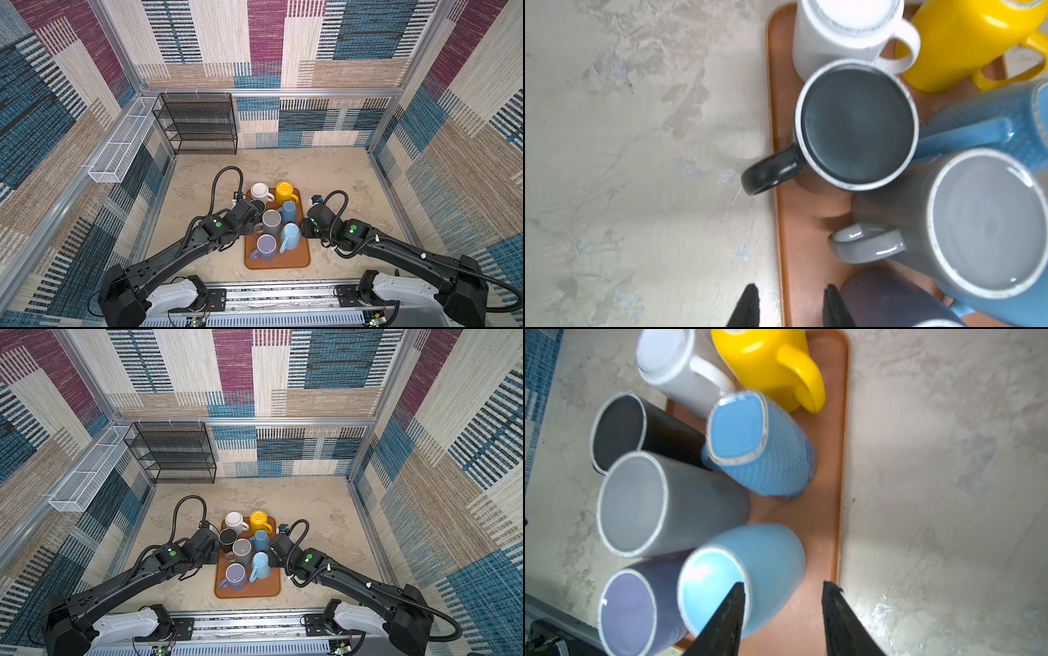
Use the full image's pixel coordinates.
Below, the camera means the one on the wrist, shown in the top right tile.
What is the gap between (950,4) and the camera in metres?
0.173

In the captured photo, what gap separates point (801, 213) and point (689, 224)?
109mm

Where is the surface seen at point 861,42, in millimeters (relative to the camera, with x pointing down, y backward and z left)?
(-84, -168, -56)

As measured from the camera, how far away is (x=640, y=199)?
8.89 inches

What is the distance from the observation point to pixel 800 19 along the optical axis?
187mm

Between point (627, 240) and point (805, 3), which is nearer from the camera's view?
point (805, 3)

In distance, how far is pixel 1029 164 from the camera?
0.148m

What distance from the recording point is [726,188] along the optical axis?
0.755 feet

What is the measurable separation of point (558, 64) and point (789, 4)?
0.788 feet

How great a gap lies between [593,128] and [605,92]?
0.035 metres

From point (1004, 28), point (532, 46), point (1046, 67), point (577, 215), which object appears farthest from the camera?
point (532, 46)

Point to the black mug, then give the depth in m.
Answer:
(855,123), 0.143 m

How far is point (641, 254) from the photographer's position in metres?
0.219

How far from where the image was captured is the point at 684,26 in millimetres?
253

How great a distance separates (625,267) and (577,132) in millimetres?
130

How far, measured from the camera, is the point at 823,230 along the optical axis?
0.225m

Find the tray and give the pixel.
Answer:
[800, 206]

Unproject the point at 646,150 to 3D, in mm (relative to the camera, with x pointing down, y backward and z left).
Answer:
(-12, -233, 136)

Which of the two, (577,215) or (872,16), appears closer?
(872,16)
